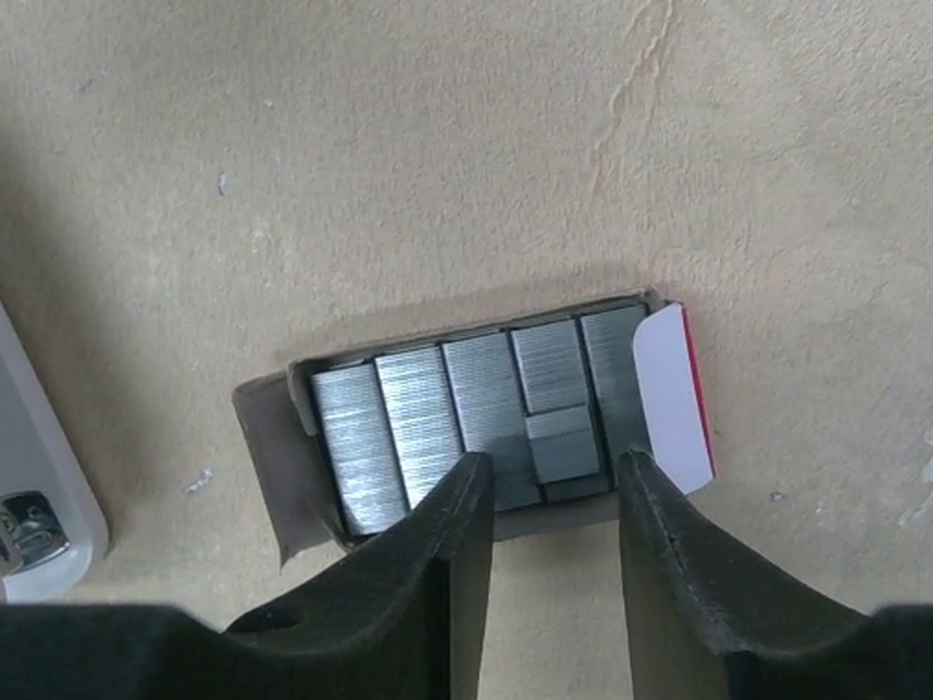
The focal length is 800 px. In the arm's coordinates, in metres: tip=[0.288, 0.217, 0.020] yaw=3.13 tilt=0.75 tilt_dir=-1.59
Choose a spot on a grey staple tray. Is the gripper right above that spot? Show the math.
Grey staple tray: at (478, 416)
Where the gripper would land: (555, 466)
Offset right in the image: about -0.014 m
Offset up in the image: about 0.009 m
Image right, in the arm's axes = (cos(yaw), sin(yaw)) = (cos(3.13), sin(3.13)) = (-1.000, 0.012)
Image up, in the arm's axes = (-sin(yaw), cos(yaw)) = (-0.012, -1.000)
Move = offset right * image right + offset up * image up = -0.014 * (-1.000, 0.012) + 0.009 * (-0.012, -1.000) = (0.014, -0.009) m
Goal = tip + move = (0.288, 0.217) + (0.014, -0.009) = (0.302, 0.208) m
Length of the move = sqrt(0.014^2 + (-0.009)^2) = 0.017 m
Lined up (within 0.02 m)? 0.017 < 0.02, so yes
